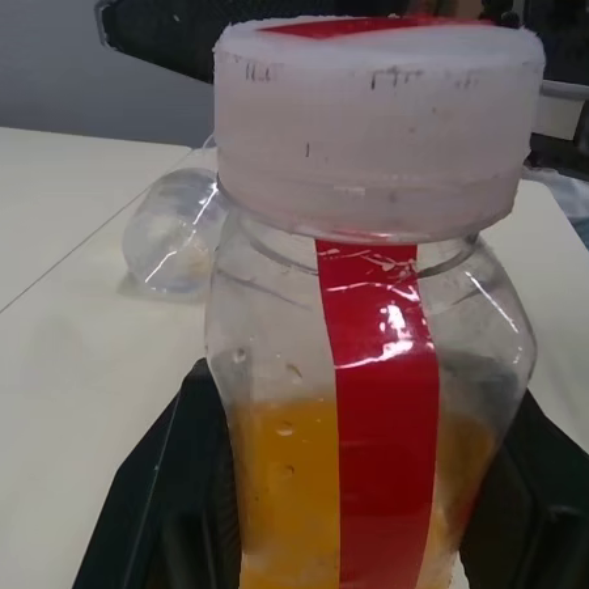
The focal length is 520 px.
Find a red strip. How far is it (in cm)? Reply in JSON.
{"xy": [377, 327], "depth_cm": 5.8}
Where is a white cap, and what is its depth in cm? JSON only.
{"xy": [384, 127], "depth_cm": 5.5}
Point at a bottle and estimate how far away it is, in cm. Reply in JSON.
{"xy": [372, 352], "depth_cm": 5.7}
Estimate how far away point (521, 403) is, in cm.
6.9
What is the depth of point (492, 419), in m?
0.06
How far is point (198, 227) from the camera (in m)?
0.31
